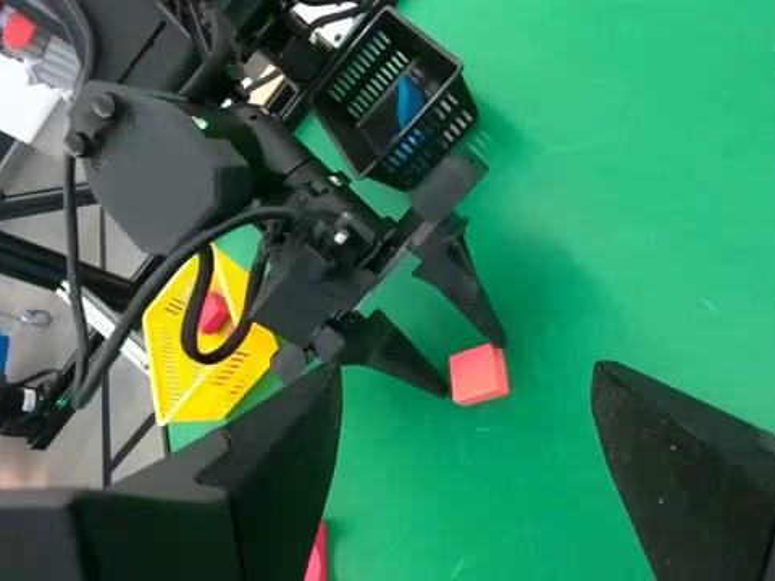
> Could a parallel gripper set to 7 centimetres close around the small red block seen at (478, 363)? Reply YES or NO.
YES
